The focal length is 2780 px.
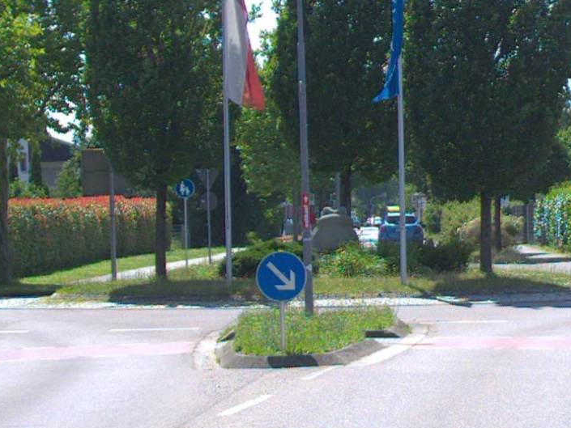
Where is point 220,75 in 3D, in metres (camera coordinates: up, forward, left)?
(2.89, 58.48, 1.35)

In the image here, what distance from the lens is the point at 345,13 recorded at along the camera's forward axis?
6390 cm

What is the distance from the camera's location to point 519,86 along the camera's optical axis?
59.0m

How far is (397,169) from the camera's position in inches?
2544

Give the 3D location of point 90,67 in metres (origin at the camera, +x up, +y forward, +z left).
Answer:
(3.78, 72.80, 5.08)

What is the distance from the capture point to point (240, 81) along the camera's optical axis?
60048 millimetres

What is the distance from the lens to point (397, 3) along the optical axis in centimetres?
6400

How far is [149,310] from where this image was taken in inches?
2073

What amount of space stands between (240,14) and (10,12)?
14496 mm

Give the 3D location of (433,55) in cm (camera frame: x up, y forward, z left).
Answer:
(329, 5793, -310)

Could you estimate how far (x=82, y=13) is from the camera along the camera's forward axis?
7319cm

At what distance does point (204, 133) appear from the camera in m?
58.7

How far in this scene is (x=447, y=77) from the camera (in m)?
57.9
